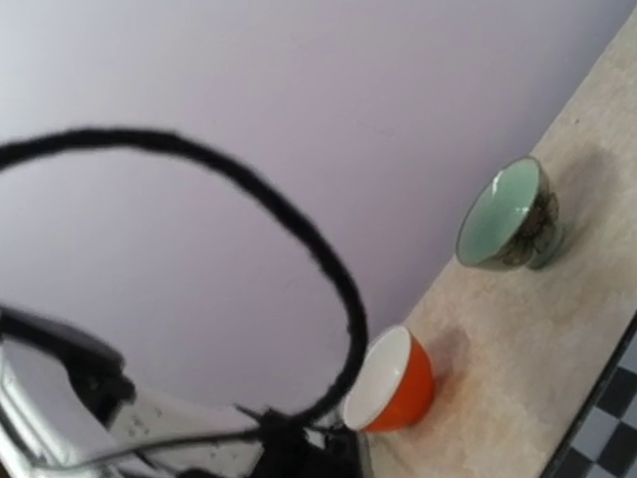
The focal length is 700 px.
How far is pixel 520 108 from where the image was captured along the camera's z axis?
843mm

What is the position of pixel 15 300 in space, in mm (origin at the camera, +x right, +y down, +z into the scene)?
(-401, 79, 889)

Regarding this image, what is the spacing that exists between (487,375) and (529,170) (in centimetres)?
19.5

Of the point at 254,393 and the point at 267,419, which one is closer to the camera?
the point at 267,419

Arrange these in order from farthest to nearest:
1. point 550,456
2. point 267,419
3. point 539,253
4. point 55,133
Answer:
point 55,133 → point 267,419 → point 539,253 → point 550,456

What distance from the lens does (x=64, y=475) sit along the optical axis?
0.334m

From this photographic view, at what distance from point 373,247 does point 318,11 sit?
298 mm

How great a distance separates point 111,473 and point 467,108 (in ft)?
2.129

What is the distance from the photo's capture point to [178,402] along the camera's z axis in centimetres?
60.3

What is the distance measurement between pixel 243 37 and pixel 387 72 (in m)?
0.172

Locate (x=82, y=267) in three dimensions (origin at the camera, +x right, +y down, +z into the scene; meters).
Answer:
(-0.303, 0.035, 0.879)

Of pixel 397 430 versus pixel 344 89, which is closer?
pixel 397 430

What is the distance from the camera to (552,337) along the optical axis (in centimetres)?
57.0

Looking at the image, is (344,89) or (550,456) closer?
(550,456)

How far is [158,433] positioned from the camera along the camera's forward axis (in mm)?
556

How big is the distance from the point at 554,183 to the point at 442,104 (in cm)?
18.5

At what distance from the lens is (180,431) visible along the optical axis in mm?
576

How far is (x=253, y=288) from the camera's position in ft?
2.958

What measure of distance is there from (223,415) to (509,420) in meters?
0.268

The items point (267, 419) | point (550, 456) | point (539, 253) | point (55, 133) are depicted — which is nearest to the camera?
point (550, 456)

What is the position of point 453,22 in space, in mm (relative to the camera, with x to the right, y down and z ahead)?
(158, -255, 805)

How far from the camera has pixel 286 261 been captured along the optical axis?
89.2 centimetres

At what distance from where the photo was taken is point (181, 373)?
3.080 ft
